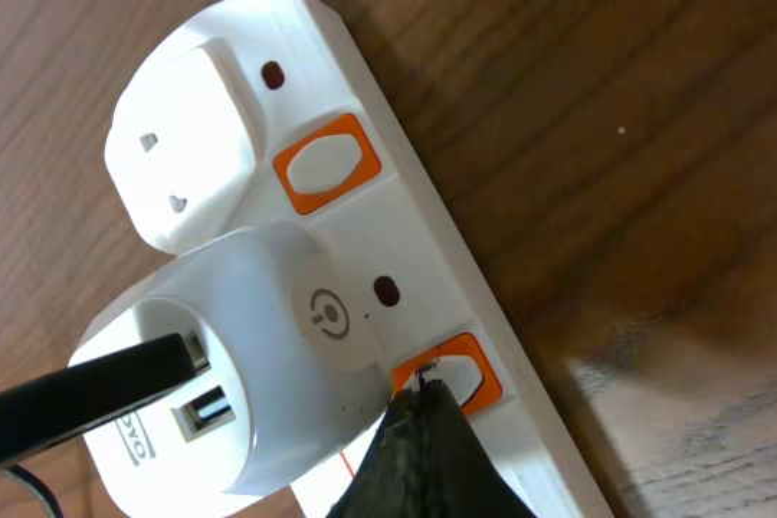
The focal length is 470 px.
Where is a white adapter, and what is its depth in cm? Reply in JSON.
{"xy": [288, 393], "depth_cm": 7.4}
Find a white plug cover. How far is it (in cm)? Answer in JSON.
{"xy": [180, 148], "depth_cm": 11.4}
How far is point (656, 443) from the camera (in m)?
0.104
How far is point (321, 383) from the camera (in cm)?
7.5
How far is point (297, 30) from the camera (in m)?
0.104
